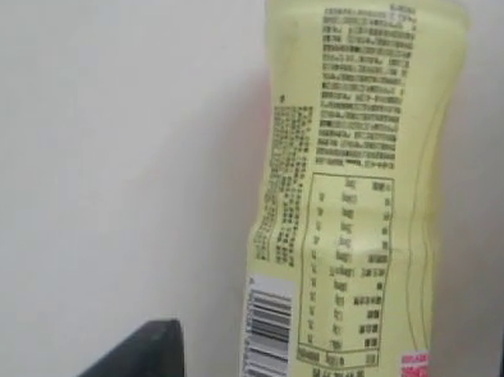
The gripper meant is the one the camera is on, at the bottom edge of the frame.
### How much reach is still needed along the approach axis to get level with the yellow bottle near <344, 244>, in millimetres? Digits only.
60

